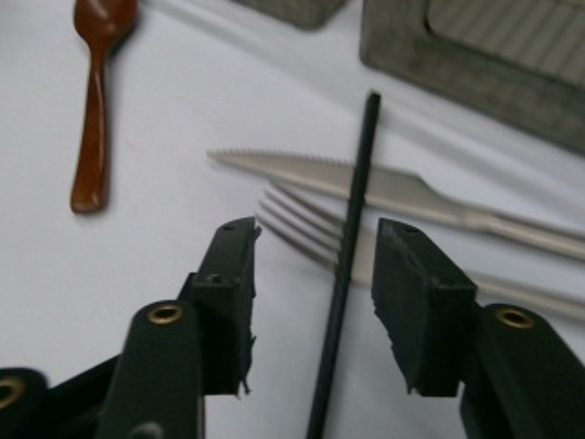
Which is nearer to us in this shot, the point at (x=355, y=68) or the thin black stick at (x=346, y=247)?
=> The thin black stick at (x=346, y=247).
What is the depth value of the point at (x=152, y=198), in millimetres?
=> Approx. 184 mm.
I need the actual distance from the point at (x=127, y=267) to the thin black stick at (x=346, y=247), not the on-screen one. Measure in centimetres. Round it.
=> Approx. 9 cm.
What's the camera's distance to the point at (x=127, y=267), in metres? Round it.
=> Approx. 0.17 m.
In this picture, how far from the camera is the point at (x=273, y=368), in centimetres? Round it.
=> Approx. 14 cm.
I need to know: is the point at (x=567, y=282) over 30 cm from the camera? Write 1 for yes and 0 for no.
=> 0
